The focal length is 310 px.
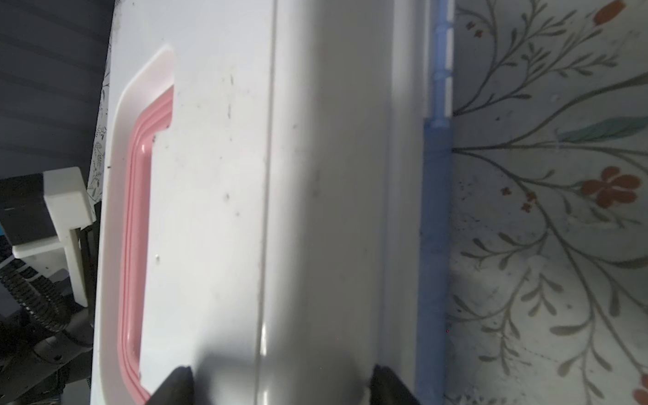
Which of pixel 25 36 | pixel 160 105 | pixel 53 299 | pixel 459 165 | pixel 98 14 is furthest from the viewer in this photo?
pixel 98 14

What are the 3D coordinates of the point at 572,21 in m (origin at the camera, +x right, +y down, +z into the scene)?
(0.107, -0.074, 0.152)

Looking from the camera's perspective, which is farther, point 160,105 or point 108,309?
point 108,309

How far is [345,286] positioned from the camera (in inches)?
3.37

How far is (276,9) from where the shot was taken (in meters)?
0.074

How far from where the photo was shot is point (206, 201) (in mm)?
90

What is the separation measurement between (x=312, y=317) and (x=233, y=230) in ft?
0.098

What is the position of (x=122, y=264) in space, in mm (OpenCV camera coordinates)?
(-101, 29, 143)

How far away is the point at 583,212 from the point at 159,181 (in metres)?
0.174

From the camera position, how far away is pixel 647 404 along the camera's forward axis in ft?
0.431

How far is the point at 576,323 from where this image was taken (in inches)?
5.67

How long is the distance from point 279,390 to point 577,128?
158 millimetres

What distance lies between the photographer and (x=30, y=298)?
0.194 metres

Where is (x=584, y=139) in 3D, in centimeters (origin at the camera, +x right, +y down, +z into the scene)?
(10.8, -2.5, 14.7)

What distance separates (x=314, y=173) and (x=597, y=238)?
0.133 metres

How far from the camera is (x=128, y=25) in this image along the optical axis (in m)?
0.133

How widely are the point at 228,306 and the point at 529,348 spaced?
141mm

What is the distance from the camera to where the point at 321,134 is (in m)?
0.076

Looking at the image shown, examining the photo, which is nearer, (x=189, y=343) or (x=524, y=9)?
(x=189, y=343)

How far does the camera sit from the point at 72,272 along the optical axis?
0.637 ft

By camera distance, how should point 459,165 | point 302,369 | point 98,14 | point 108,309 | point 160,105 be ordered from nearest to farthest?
1. point 302,369
2. point 160,105
3. point 108,309
4. point 459,165
5. point 98,14

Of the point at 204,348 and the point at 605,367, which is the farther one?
the point at 605,367

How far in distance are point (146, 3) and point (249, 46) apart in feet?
0.260
